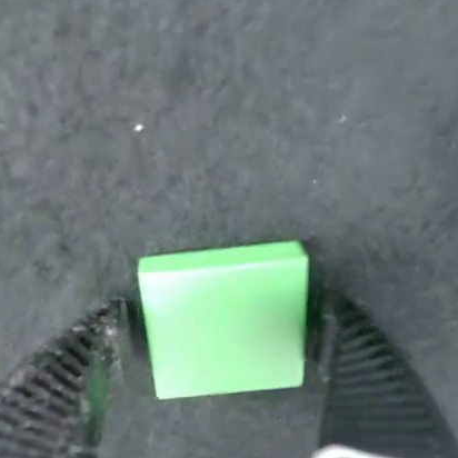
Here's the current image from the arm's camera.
The real width of the green square at (225, 309) is roughly four centimetres.
